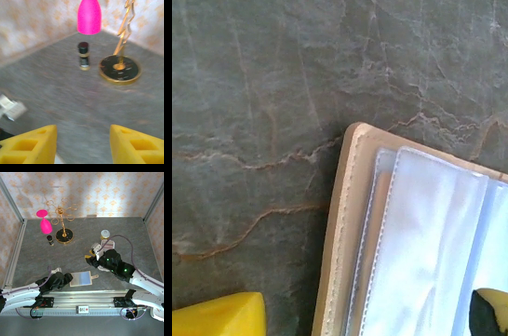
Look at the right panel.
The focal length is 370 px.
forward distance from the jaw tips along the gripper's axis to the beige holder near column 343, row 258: 15 mm.
